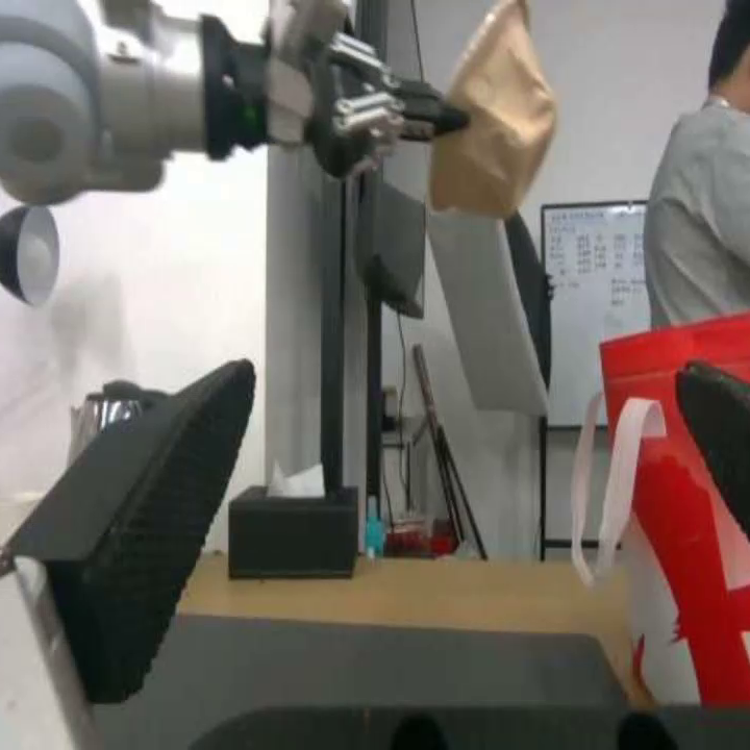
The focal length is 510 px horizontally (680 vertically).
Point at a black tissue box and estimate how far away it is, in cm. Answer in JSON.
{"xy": [283, 538], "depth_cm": 81.7}
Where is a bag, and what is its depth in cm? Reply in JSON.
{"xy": [721, 639], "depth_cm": 34.6}
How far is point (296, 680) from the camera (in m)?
0.544
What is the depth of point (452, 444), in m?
3.311
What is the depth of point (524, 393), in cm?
191.6
